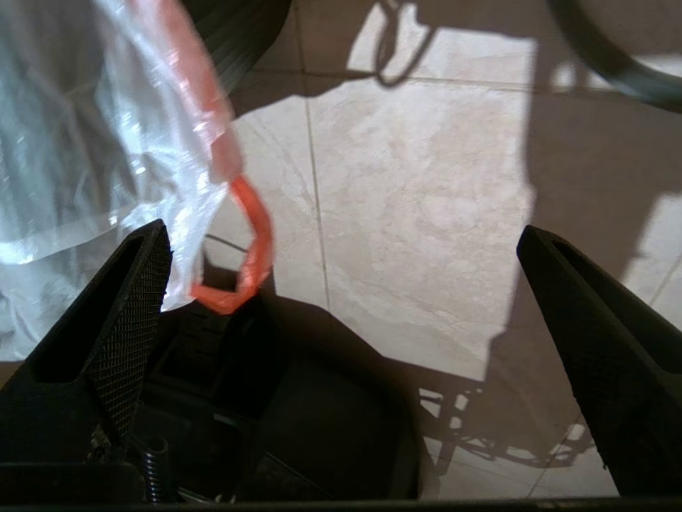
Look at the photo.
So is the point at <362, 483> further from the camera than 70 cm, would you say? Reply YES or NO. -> NO
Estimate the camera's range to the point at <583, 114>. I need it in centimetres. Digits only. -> 32.5
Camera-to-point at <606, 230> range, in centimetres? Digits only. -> 37.9
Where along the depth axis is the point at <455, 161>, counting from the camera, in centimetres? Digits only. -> 38.1
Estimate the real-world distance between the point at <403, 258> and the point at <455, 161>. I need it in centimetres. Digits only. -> 12.3
